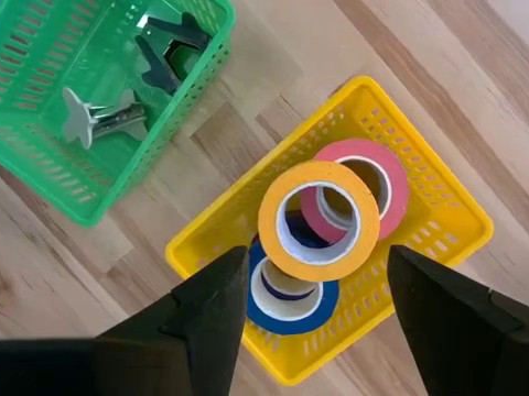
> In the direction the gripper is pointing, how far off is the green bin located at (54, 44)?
About 6.2 inches.
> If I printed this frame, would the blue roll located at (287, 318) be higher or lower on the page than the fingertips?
In the frame, the blue roll located at (287, 318) appears lower than the fingertips.
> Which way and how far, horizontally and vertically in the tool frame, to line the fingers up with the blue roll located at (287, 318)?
Aligning the claw with the blue roll located at (287, 318) in the tool frame takes 0.5 inches left and 3.4 inches down.
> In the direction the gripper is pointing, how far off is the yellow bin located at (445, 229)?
About 4.1 inches.
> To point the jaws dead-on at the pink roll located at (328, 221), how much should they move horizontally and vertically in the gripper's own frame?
To center the pink roll located at (328, 221) on the tool axis, the gripper moves 0.4 inches right and 1.1 inches down.
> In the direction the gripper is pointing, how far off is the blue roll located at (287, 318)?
About 3.1 inches.
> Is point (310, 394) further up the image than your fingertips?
No.
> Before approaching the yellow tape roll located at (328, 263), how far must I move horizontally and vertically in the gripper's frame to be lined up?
Move the gripper 0.4 inches right and 1.5 inches down.
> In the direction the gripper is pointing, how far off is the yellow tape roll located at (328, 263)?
About 2.4 inches.
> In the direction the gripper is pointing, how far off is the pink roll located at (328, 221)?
About 3.5 inches.
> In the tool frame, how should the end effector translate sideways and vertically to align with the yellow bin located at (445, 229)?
To line the gripper up with the yellow bin located at (445, 229) in its own frame, it should move 3.3 inches right and 1.5 inches down.
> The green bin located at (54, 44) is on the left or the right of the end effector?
Easy: left.
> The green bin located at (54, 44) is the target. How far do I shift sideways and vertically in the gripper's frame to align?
The alignment correction needed for the green bin located at (54, 44) in the gripper's frame is 6.5 inches left and 2.7 inches up.
